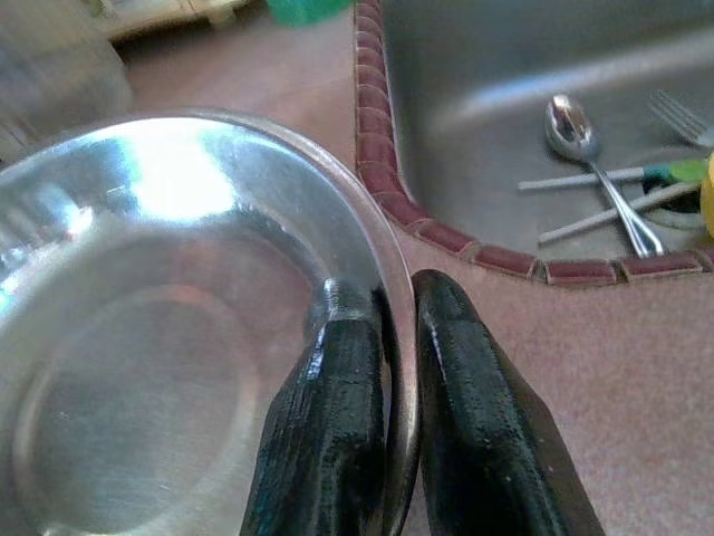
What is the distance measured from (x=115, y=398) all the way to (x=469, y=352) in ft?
0.380

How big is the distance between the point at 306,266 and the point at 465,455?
88 mm

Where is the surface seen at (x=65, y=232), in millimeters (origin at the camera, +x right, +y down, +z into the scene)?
(-106, -12, 162)

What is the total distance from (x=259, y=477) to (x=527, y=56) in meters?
0.412

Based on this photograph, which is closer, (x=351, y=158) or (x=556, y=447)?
(x=556, y=447)

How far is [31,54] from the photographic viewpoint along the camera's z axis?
226 mm

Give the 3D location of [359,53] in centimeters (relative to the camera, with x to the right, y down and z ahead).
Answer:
(0.0, -11.2, 23.6)

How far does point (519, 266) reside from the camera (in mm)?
133

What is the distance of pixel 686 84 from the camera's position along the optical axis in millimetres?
360

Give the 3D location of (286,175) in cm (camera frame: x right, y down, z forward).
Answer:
(-2.1, -2.6, 12.8)

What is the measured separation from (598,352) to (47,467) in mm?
155

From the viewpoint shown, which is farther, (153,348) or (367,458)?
(153,348)

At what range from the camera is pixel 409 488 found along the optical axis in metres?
0.071

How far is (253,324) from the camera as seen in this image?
14.0 cm

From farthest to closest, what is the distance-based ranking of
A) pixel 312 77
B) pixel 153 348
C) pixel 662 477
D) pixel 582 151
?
pixel 582 151 → pixel 312 77 → pixel 153 348 → pixel 662 477

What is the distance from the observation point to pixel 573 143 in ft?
1.174

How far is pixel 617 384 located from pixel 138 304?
14.6 centimetres

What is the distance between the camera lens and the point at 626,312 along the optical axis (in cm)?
11.6

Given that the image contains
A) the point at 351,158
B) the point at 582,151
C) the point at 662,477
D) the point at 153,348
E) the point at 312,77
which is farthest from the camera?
the point at 582,151

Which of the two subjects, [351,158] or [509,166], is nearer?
[351,158]

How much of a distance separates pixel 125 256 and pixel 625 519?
16.6 cm

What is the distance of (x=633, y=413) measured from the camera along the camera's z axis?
0.335 ft

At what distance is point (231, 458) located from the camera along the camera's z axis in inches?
4.67
